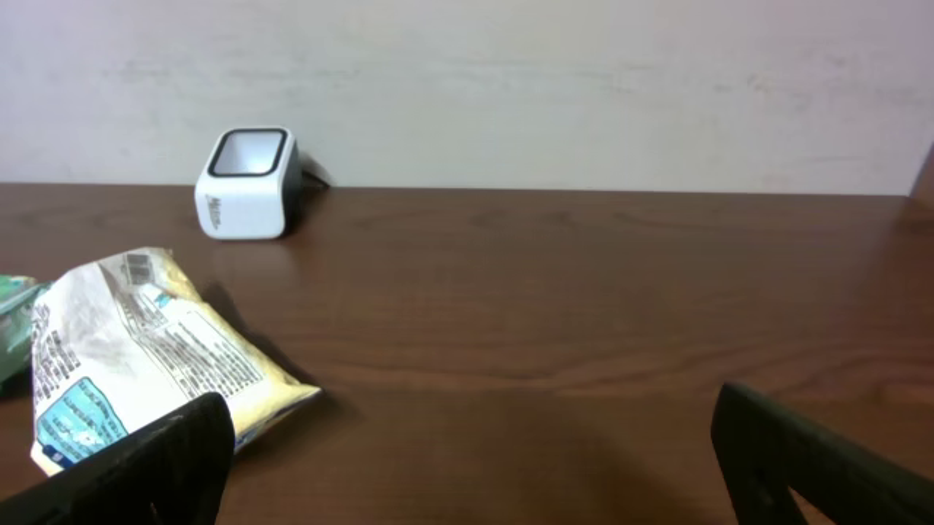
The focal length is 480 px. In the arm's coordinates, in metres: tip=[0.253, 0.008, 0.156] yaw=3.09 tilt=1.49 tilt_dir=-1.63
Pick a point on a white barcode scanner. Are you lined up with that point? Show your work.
White barcode scanner: at (248, 188)
Where the gripper would land, going straight down: below the picture
Error right in the picture ≈ -0.214 m
Error up in the picture ≈ 0.375 m
Picture right, in the arm's axes = (cos(yaw), sin(yaw)) = (cos(3.09), sin(3.09)) = (-0.999, 0.052)
Picture up, in the arm's axes = (-sin(yaw), cos(yaw)) = (-0.052, -0.999)
Move = error right × picture right + error up × picture up = -0.214 × (-0.999, 0.052) + 0.375 × (-0.052, -0.999) = (0.194, -0.386) m
Target = tip + move = (0.253, 0.008) + (0.194, -0.386) = (0.447, -0.378) m
Length of the move = √(0.194² + (-0.386)²) = 0.432 m
Lined up (within 0.02 m)? 0.432 ≥ 0.02, so no
